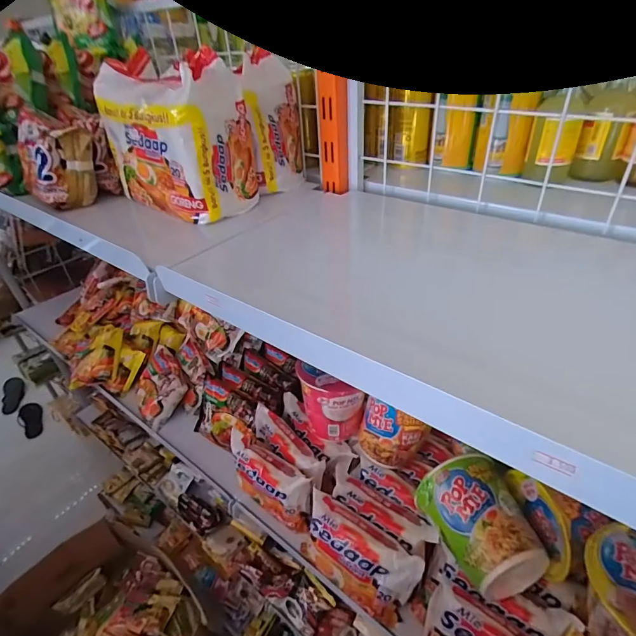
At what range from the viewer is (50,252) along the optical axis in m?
1.166

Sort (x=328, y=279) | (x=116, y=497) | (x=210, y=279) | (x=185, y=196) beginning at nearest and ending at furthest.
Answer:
(x=185, y=196) → (x=210, y=279) → (x=328, y=279) → (x=116, y=497)

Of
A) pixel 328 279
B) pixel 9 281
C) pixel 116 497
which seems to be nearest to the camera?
pixel 328 279

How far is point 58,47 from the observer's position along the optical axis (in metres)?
0.589

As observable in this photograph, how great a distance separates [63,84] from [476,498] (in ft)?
2.621

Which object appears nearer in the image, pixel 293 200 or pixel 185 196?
pixel 185 196

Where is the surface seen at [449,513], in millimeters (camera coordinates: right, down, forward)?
(138, 206, 418)

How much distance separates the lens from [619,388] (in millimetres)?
630

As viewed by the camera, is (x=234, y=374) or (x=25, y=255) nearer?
(x=234, y=374)

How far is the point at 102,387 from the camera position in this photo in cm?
78.8

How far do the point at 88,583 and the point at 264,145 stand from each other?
1383 millimetres

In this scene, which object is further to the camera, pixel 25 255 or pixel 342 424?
pixel 25 255

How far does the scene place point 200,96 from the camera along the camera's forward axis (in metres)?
0.396

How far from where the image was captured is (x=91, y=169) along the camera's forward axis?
0.529 m

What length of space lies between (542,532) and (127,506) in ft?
4.918

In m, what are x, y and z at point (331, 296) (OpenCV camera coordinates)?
(0.021, -0.034, 0.628)

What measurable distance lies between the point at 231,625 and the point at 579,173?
1344mm

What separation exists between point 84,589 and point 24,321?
32.15 inches

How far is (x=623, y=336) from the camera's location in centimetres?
62.1

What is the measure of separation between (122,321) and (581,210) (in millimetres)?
880

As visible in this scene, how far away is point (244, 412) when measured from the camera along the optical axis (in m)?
0.635

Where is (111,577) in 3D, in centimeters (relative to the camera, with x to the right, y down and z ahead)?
(-64.0, 80.3, 122.9)

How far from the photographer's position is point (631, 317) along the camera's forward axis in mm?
610
